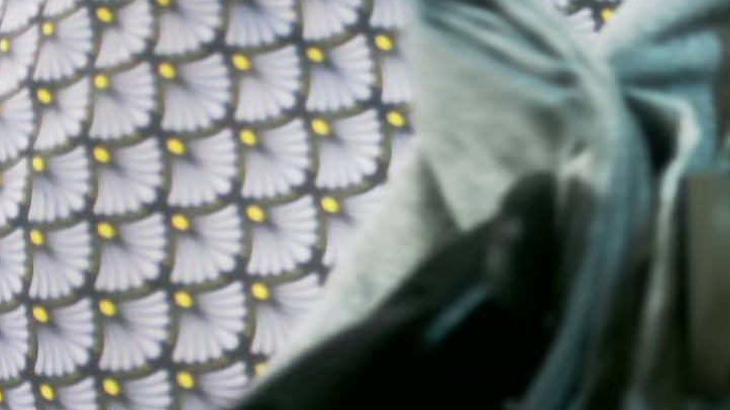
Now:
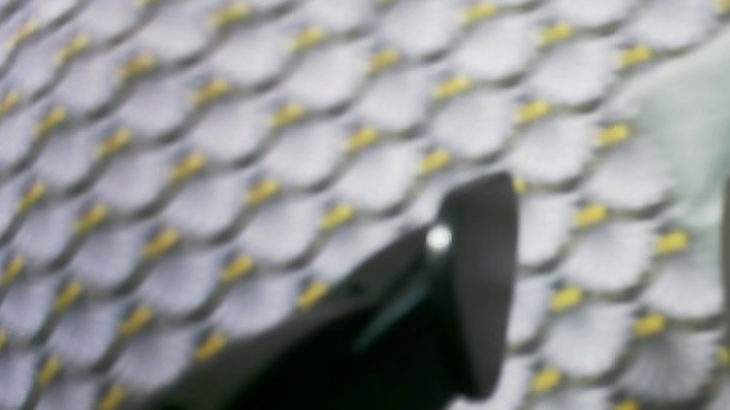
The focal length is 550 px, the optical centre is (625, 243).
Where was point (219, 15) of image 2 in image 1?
out of view
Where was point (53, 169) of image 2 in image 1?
out of view
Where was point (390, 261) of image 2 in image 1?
on the gripper
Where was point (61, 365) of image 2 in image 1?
out of view
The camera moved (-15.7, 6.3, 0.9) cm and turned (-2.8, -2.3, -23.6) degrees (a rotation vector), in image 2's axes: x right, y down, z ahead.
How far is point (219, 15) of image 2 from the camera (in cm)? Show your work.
Match in image 1: out of view, so can't triangulate
Depth by eye ≈ 17.7 cm
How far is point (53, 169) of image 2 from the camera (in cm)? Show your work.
Match in image 1: out of view, so can't triangulate
Depth by eye ≈ 17.7 cm
